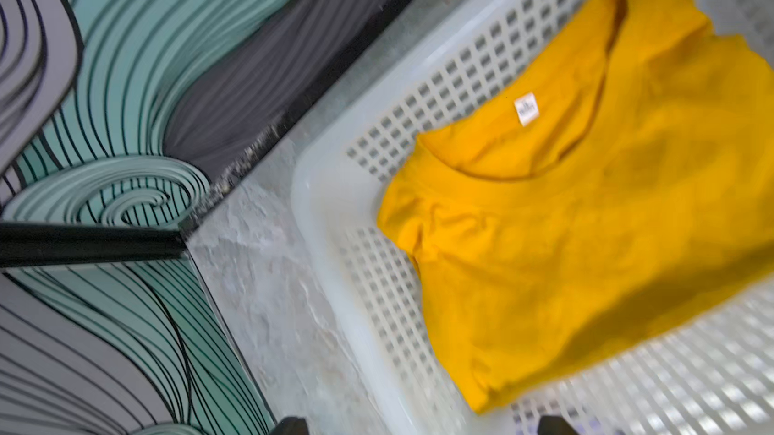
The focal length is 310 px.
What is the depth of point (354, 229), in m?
0.234
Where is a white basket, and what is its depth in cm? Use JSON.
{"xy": [737, 398], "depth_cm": 15.9}
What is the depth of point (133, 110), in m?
0.269
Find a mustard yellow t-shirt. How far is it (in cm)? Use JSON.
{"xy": [579, 226], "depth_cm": 23.1}
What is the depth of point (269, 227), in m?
0.354
